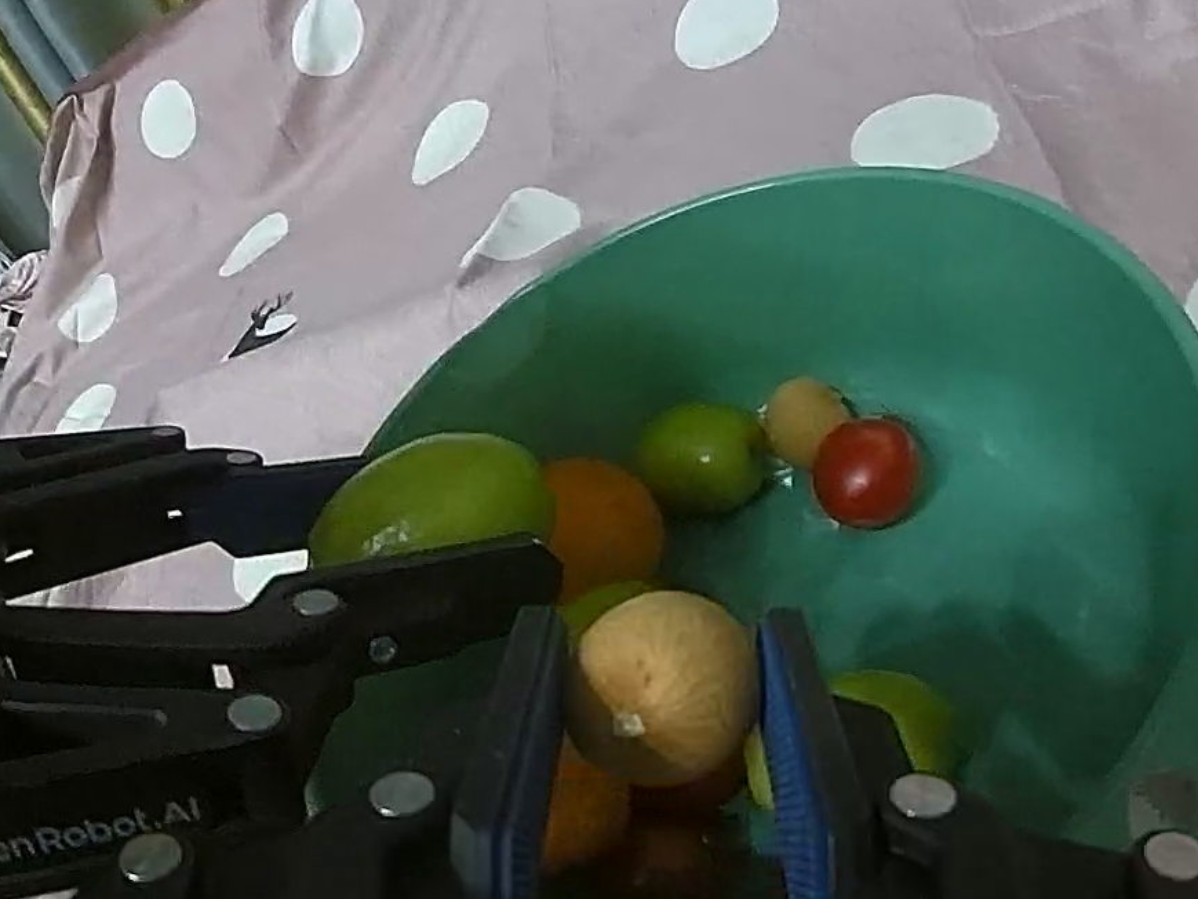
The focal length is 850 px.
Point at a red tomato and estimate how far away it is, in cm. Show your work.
Location: (867, 470)
Opposite edges: (866, 418), (866, 527)
Span in pixels = 527 − 418 = 109 px
Real span ≈ 2.9 cm
Distance from the camera = focal length × real span / span in pixels = 850 × 2.9 / 109 = 22.6 cm
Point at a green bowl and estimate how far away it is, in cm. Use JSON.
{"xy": [1059, 582], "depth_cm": 18.9}
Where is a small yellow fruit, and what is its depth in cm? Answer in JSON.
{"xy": [661, 701], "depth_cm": 10.3}
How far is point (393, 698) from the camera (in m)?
0.176
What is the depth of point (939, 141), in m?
0.342
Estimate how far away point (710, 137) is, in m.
0.419
